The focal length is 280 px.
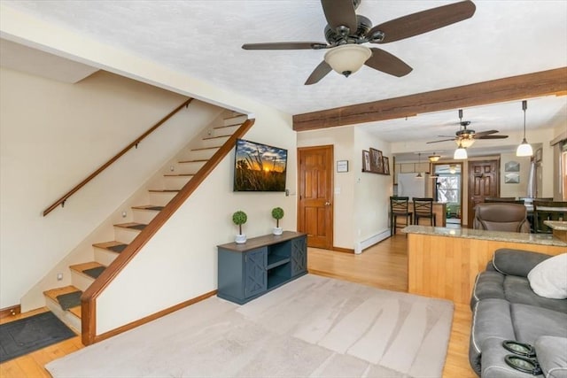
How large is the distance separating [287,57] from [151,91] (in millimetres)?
2416

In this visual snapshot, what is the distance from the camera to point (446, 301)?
10.4 ft

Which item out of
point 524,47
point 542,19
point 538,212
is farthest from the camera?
point 538,212

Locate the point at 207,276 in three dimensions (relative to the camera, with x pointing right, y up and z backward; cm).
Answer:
(-88, -102, -330)

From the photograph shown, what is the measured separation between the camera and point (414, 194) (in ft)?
31.0

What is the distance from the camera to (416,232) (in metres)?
3.42

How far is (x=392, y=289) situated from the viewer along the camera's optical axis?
357 centimetres

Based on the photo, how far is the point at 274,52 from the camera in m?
2.54

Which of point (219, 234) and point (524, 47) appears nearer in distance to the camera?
point (524, 47)

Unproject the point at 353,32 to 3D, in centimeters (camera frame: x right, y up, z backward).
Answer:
(42, 94, -170)

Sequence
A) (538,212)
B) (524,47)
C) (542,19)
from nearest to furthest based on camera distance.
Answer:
(542,19) < (524,47) < (538,212)

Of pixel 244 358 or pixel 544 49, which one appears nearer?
pixel 244 358

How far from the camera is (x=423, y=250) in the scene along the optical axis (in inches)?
133

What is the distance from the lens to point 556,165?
215 inches

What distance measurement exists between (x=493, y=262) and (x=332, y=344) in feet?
6.05

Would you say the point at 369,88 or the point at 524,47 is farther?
the point at 369,88

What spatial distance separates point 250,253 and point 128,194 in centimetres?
192

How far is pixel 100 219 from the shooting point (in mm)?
3527

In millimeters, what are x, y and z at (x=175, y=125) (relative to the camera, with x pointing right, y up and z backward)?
(-1662, 985, -4391)

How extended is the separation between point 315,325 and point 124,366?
1553 mm

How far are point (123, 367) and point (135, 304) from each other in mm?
660

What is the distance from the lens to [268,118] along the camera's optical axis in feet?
13.9

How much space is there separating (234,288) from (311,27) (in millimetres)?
2668
